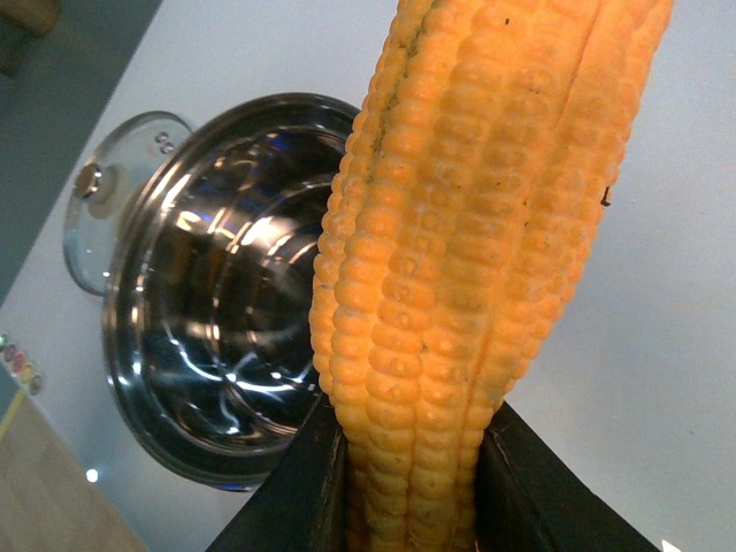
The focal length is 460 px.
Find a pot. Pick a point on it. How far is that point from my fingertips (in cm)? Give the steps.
Where the fingertips would meet: pixel (404, 384), depth ~ 10.0 cm
Pot: pixel (220, 311), depth ~ 38.5 cm
Forward = object depth - fingertip depth = 38.5 - 10.0 = 28.5 cm
Right of the fingertips ~ -13.3 cm
Down from the fingertips ~ 0.2 cm
Distance = sqrt(forward**2 + right**2 + down**2) = sqrt(28.5**2 + (-13.3)**2 + 0.2**2) = 31.5 cm
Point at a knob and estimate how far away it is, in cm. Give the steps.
Position in the image: (87, 179)
Opposite edges: (82, 198), (93, 163)
Size in the image = sqrt((93 - 82)**2 + (198 - 163)**2) = 37 px
True size ~ 4.3 cm
Distance from the camera = focal length * true size / size in the image = 460 * 4.3 / 37 = 53.5 cm
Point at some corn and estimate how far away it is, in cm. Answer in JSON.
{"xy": [459, 252], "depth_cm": 6.9}
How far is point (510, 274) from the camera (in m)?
0.070
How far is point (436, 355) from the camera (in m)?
0.071
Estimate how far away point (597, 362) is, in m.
0.300
